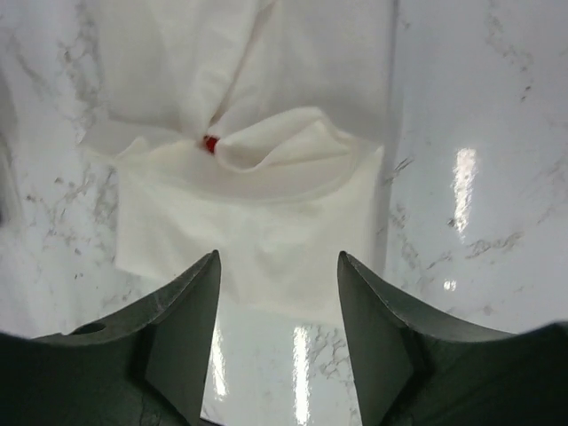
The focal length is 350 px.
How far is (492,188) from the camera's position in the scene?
0.785 feet

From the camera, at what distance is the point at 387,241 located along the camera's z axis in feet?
0.92

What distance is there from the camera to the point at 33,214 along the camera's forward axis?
43.8cm

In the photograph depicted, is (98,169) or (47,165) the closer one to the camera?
(98,169)

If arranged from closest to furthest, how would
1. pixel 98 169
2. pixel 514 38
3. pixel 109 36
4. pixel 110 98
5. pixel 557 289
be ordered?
pixel 514 38 < pixel 557 289 < pixel 109 36 < pixel 110 98 < pixel 98 169

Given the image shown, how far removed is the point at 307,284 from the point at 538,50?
23.8cm

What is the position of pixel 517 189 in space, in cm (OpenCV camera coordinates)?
(16.0, -1.7, 23.4)

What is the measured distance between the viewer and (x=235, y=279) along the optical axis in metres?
0.35

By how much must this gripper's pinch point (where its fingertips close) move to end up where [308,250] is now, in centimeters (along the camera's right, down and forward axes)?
(2.5, 1.2, 15.9)

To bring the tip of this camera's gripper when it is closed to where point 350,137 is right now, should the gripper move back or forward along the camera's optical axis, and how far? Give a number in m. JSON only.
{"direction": "forward", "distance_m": 0.112}

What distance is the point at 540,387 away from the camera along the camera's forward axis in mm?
38

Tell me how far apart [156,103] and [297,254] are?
189mm

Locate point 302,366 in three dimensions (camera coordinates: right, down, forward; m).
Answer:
(0.021, 0.159, 0.358)

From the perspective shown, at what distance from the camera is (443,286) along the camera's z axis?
0.900 feet

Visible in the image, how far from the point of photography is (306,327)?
33.8cm

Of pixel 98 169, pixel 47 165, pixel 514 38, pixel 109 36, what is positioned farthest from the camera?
pixel 47 165

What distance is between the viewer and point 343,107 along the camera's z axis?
0.26 meters

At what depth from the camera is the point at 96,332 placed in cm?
7.0

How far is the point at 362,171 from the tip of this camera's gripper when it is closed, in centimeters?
14.6

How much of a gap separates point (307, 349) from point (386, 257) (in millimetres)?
132

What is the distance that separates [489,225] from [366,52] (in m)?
0.15

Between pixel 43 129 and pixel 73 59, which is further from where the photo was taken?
pixel 43 129

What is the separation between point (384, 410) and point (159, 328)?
0.06 m

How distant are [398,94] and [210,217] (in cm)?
19.7

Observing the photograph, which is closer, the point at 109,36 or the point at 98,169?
the point at 109,36

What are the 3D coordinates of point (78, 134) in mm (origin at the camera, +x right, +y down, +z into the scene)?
(-216, -84, 364)

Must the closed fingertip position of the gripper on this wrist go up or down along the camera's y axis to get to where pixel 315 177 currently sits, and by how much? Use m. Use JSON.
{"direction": "up", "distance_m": 0.050}
